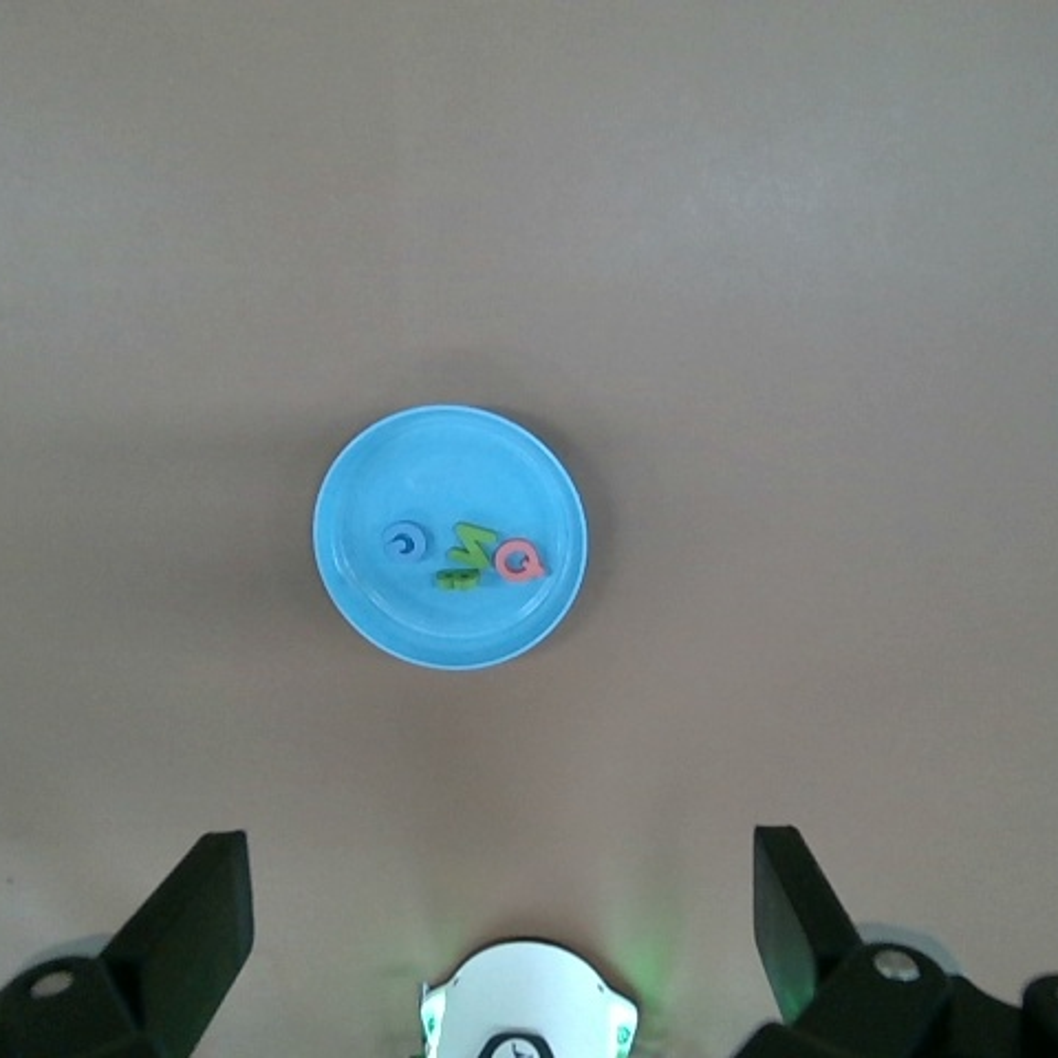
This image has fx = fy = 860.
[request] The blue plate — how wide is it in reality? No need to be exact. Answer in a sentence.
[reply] In reality, the blue plate is 20 cm wide.
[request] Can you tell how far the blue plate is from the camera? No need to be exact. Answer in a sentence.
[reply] The estimated depth of the blue plate from the camera is 65 cm.
